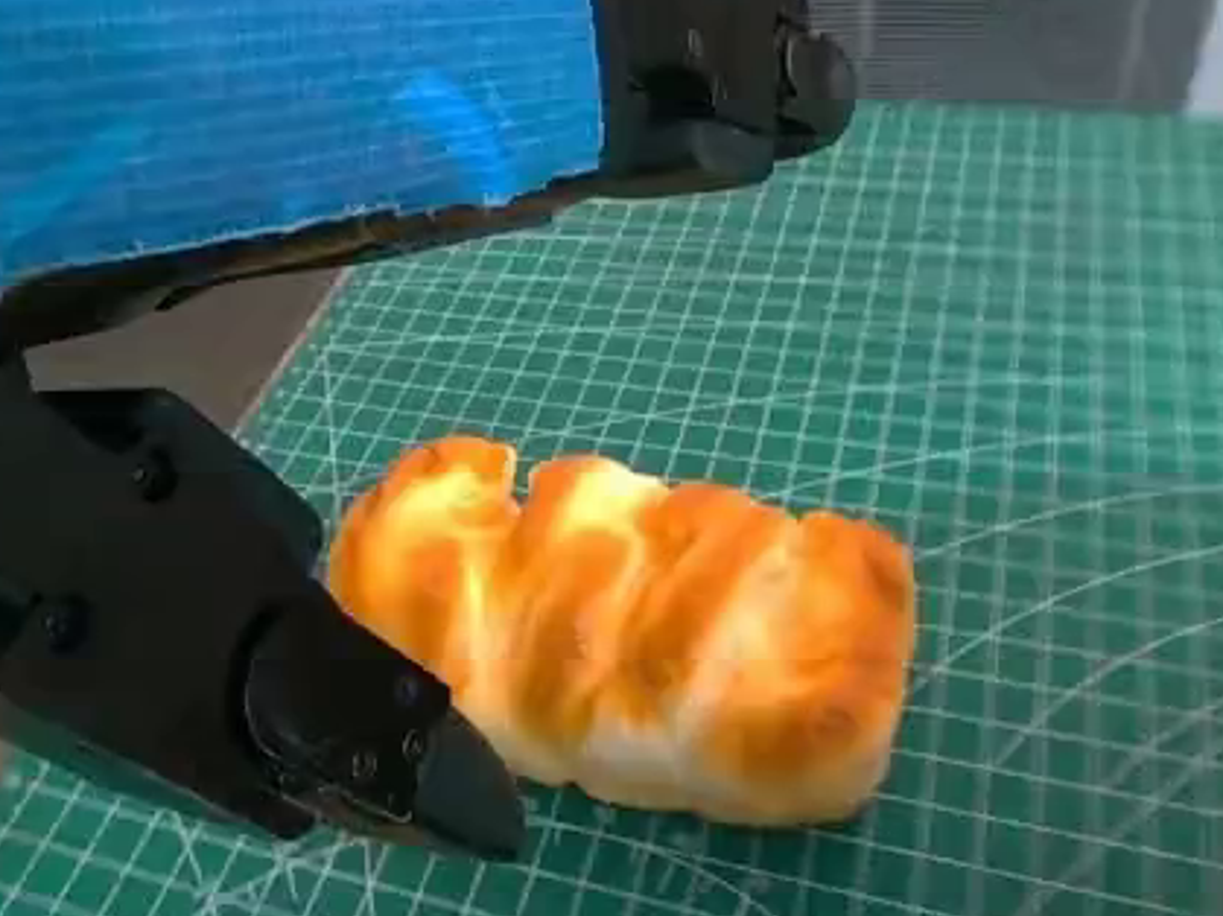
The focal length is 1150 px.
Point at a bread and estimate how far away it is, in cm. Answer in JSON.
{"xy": [678, 649], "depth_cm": 19.3}
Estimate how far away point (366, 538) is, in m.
0.22
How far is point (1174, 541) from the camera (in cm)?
24.5
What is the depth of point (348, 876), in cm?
21.4
